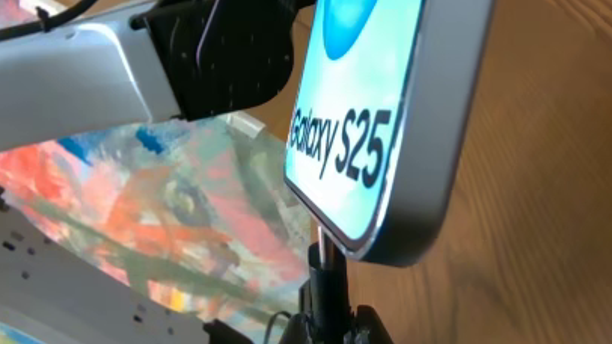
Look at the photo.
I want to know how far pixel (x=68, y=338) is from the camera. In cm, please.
About 34.3 cm
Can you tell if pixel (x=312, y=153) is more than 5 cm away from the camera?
Yes
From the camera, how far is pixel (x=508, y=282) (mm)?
About 375 mm
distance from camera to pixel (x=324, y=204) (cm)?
About 7.0 cm
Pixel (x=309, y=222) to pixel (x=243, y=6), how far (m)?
About 0.860 m
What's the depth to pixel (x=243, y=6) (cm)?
About 21.9 cm
